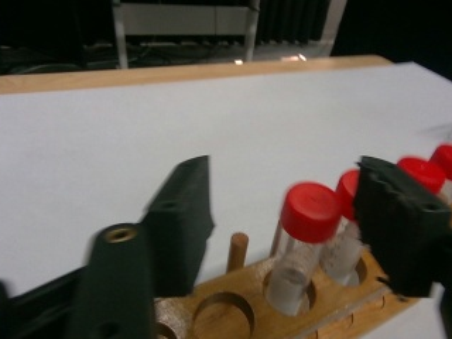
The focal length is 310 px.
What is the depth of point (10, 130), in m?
0.31
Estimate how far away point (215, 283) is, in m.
0.13
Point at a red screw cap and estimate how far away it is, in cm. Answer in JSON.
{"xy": [424, 171], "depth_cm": 13.2}
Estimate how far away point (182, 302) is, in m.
0.12
